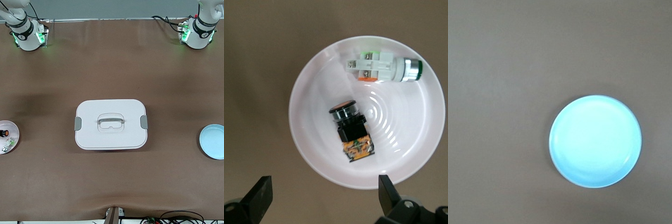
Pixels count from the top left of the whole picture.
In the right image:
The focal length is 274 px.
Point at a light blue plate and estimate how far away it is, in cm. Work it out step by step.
Location: (595, 140)
Opposite edges: (549, 141), (641, 141)
Size in the image = 641 − 549 = 92 px
Actual size ≈ 18.7 cm
Distance = focal length × actual size ÷ size in the image = 274 × 18.7 ÷ 92 = 55.7 cm
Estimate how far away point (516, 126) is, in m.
0.555
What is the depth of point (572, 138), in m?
0.556
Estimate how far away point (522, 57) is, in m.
0.546
